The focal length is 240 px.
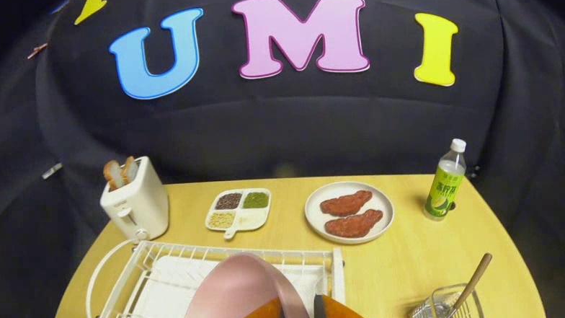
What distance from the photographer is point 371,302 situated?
294mm

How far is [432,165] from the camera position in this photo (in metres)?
0.74

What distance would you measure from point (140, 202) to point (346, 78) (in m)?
0.63

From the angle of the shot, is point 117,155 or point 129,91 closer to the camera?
point 129,91

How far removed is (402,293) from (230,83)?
0.68 meters

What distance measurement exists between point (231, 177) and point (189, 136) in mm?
210

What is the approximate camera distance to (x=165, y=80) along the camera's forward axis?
60.0 cm

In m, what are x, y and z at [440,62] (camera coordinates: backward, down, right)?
(-0.559, -0.382, 0.468)

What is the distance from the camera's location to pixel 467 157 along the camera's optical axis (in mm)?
726

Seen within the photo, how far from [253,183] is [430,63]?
0.69 meters

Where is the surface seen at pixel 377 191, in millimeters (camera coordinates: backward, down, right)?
(-536, 85, 232)

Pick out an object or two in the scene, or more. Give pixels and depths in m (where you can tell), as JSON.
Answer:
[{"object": "rack", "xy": [127, 280]}, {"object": "pink plate", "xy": [235, 294], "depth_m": 0.193}, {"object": "spoon", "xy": [473, 283], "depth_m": 0.200}]

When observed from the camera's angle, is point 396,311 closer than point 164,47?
Yes

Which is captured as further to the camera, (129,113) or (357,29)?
(129,113)

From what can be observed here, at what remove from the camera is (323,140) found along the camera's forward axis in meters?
0.70

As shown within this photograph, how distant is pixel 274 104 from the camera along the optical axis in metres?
0.65

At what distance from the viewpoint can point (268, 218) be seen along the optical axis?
537 mm

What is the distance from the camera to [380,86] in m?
0.61
